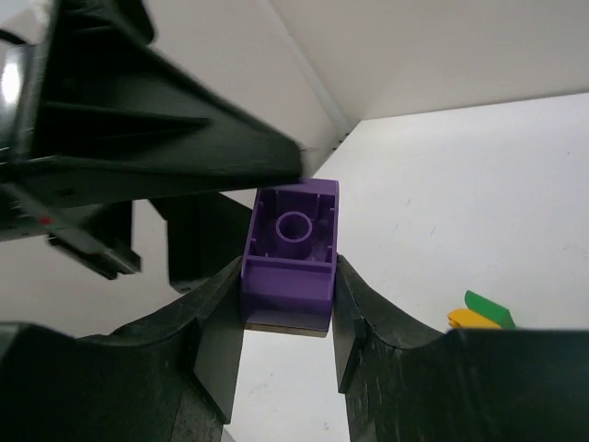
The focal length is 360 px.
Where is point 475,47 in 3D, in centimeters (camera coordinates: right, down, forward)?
(29.5, -29.2, 61.0)

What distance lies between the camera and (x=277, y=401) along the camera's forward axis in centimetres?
46.2

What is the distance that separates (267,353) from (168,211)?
381 millimetres

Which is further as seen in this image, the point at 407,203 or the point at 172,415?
the point at 407,203

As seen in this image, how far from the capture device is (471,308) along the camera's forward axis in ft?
1.237

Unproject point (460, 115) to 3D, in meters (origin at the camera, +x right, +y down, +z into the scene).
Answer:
(0.309, -0.201, 0.702)

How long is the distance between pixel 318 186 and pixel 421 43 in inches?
25.36

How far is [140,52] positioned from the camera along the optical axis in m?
0.128

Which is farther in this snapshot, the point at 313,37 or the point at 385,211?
the point at 313,37

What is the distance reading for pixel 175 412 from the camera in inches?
2.64

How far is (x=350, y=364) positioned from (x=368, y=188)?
24.78 inches

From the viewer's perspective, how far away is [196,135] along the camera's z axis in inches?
4.69

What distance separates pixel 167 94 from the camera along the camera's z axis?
12.6cm

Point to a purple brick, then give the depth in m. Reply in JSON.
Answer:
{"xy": [290, 250], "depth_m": 0.133}

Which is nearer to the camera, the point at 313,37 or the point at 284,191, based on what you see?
the point at 284,191

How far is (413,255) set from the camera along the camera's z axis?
51.4 centimetres

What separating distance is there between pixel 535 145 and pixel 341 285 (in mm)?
557

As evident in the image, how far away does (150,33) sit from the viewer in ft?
0.711
